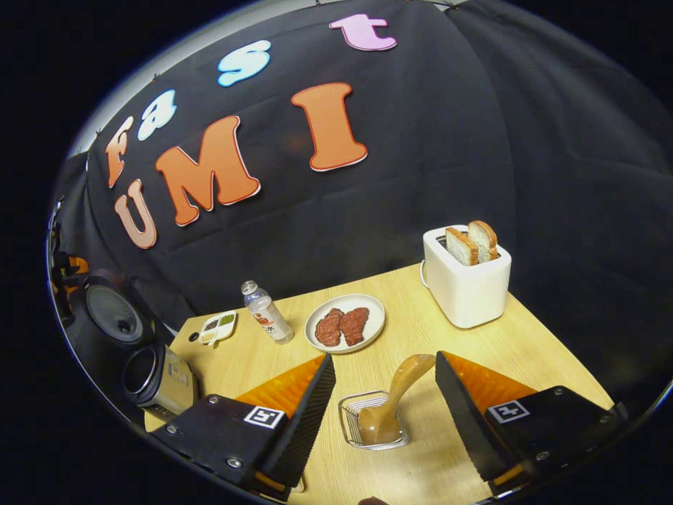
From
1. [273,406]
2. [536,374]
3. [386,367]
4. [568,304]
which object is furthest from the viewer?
[568,304]

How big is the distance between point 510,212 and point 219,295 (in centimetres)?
111.2

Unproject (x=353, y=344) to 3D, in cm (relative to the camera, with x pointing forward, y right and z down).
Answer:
(44.0, 2.9, 21.6)

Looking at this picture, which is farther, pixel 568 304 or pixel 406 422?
pixel 568 304

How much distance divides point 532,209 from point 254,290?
2.821 feet

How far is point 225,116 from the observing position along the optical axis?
1.639 feet

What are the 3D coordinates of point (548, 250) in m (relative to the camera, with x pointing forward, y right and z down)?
(0.514, 0.690, -0.012)

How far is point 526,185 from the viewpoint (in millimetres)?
526

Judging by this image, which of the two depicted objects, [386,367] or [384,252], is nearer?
[386,367]

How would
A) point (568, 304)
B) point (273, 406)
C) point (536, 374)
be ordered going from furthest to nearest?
point (568, 304)
point (536, 374)
point (273, 406)

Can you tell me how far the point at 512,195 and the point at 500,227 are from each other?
0.424ft

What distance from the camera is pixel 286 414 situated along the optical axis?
72 millimetres

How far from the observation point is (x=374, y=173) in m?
0.575

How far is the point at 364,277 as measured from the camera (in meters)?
0.727

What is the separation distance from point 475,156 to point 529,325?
0.533m

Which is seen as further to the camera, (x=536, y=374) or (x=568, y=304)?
(x=568, y=304)

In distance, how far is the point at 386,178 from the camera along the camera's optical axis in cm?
57.8

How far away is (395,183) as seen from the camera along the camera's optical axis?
582 mm

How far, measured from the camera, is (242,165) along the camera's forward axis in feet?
1.884

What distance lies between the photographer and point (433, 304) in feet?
1.583

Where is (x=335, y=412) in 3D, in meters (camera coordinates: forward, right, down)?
(0.305, -0.019, 0.310)

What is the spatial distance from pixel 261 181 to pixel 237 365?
0.561 m

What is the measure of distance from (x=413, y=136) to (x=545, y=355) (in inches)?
25.72
